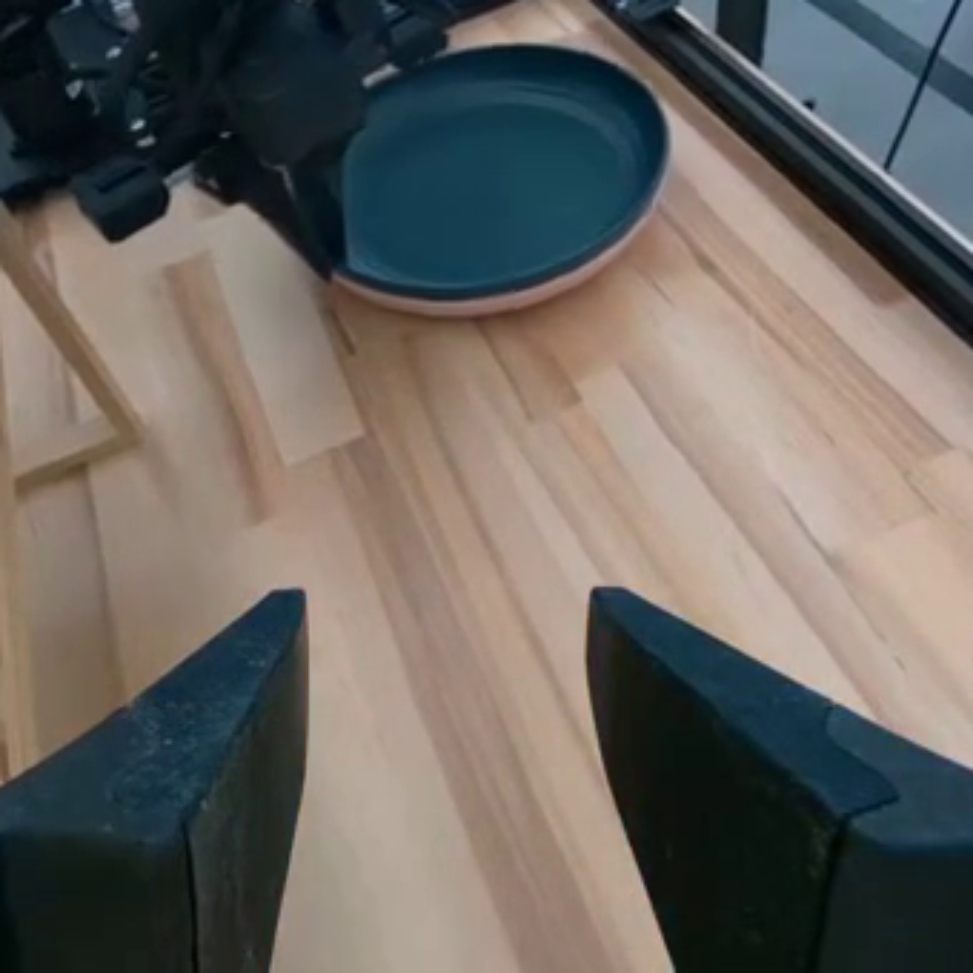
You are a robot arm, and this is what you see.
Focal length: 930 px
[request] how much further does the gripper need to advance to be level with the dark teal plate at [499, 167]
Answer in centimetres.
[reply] about 43.7 centimetres
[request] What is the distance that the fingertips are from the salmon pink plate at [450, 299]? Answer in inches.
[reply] about 13.6 inches
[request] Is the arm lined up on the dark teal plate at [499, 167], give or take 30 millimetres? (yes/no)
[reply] no
